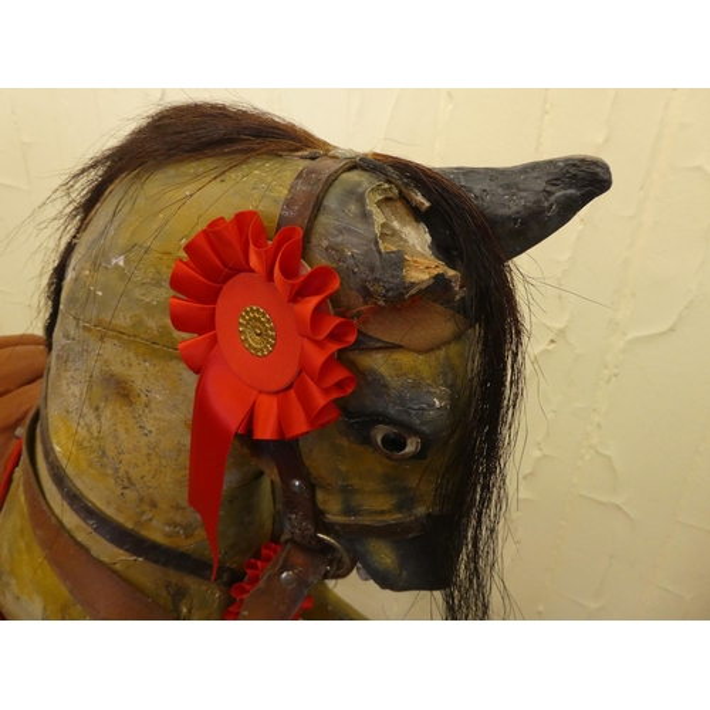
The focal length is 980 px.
[request] The metal buckle — depth? Reply in plain English.
[reply] In this image, the depth of the metal buckle is roughly 511 millimetres.
[request] i need the depth for the rocking horse head
Reply in plain English.
[reply] The rocking horse head has a depth from the camera of 434 millimetres.
[request] Give me the depth of the rosette pleated ribbon @ (x=253, y=347). Reply in plain English.
[reply] In this image, the depth of the rosette pleated ribbon @ (x=253, y=347) is roughly 441 millimetres.
[request] Longest dimension, the red ribbon tail vs the rosette pleated ribbon @ (x=253, y=347): which is greater? Reply in plain English.
[reply] Judging true size, the larger of the red ribbon tail and the rosette pleated ribbon @ (x=253, y=347) is the rosette pleated ribbon.
